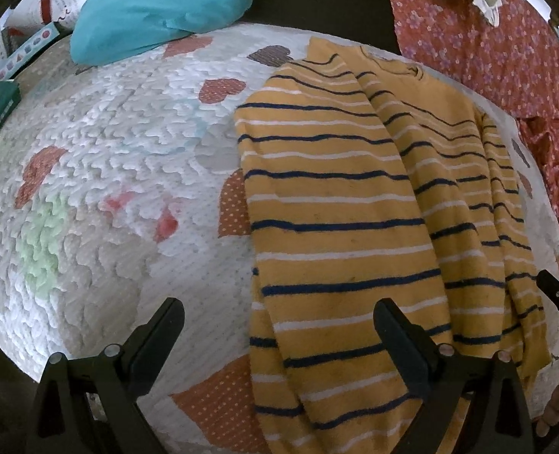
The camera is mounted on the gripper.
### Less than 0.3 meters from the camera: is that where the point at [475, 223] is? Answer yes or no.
yes

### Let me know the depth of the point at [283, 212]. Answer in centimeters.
16.6 centimeters

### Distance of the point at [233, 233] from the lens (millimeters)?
173 millimeters

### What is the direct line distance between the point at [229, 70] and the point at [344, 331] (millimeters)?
355 millimeters

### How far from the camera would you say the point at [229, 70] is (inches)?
11.3 inches

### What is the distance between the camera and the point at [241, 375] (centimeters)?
12.8 centimeters

